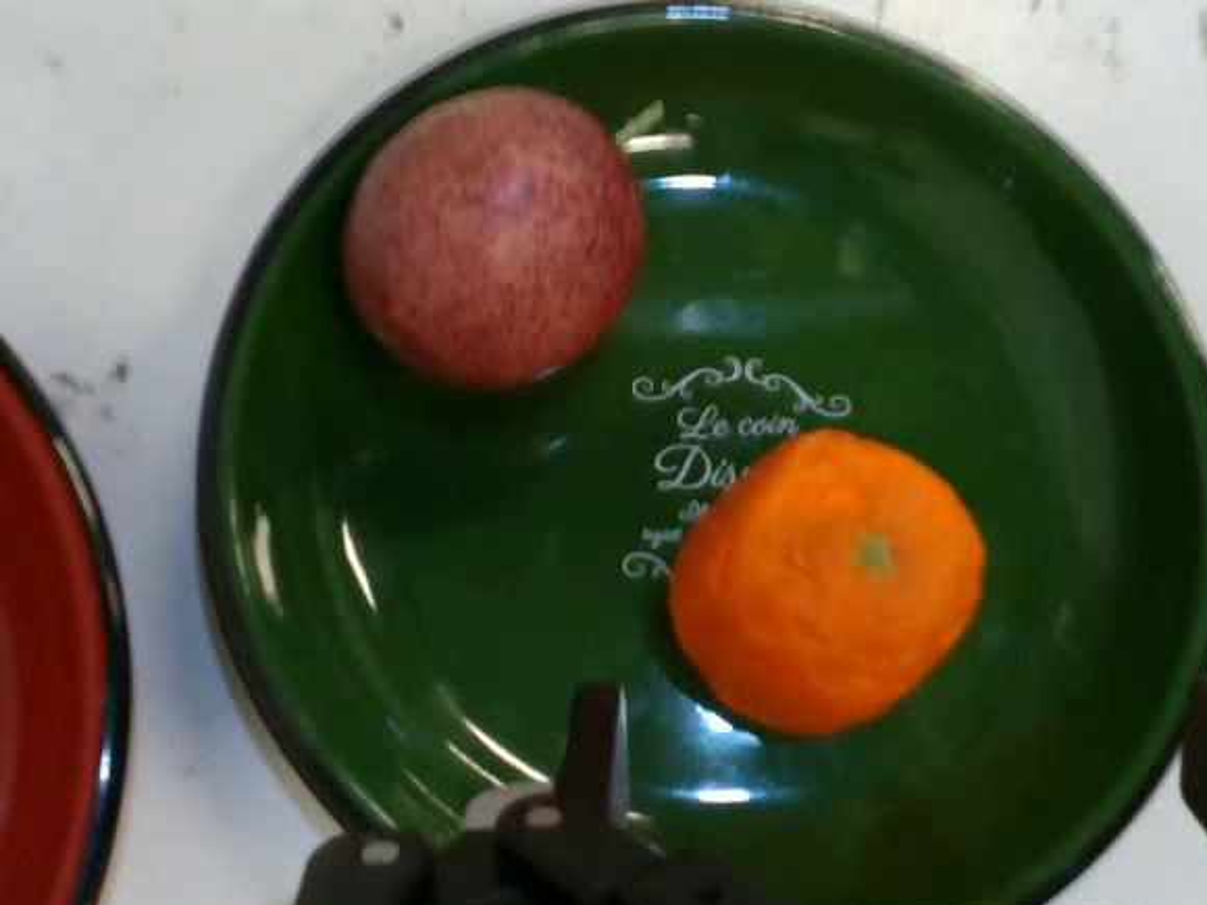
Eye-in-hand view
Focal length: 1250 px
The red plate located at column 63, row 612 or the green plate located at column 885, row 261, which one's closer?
the red plate
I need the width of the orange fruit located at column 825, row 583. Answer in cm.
6.7 centimetres
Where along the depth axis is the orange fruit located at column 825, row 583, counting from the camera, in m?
0.254 metres
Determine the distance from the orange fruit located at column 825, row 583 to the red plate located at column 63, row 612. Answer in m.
0.151 metres
